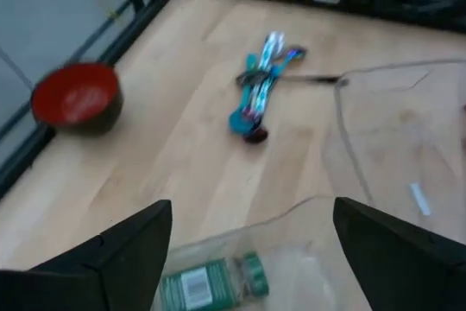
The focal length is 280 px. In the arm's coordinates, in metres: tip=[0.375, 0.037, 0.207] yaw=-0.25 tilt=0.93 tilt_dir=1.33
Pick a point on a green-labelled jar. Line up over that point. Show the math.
Green-labelled jar: at (215, 278)
Going straight down, the gripper lands at: (237, 282)
Offset right in the image ≈ -0.020 m
Offset up in the image ≈ 0.003 m
Image right, in the arm's axes = (cos(yaw), sin(yaw)) = (cos(-0.25), sin(-0.25)) = (0.969, -0.247)
Image up, in the arm's axes = (-sin(yaw), cos(yaw)) = (0.247, 0.969)
Move = offset right × image right + offset up × image up = -0.020 × (0.969, -0.247) + 0.003 × (0.247, 0.969) = (-0.019, 0.008) m
Goal = tip + move = (0.375, 0.037) + (-0.019, 0.008) = (0.356, 0.045) m
Length of the move = √((-0.019)² + 0.008²) = 0.021 m
Lined up before moving (within 0.02 m)? 0.021 ≥ 0.02, so no
